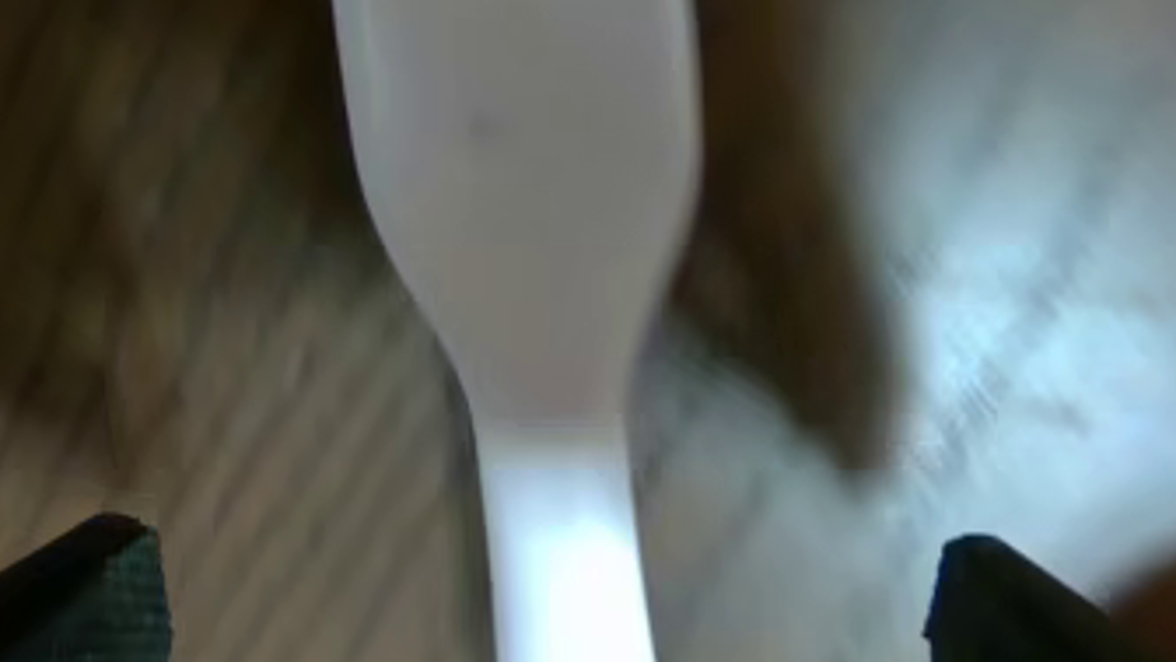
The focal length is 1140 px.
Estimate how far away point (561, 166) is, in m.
0.086
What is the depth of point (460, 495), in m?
0.106
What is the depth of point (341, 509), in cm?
10.6
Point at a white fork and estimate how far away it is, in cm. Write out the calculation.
Location: (516, 40)
Edge pixels: (375, 218), (695, 180)
Size in the image = √((695 - 375)² + (218 - 180)²) = 322 px
Real size ≈ 2.5 cm
Depth = focal length × real size / size in the image = 1140 × 2.5 / 322 = 8.9 cm
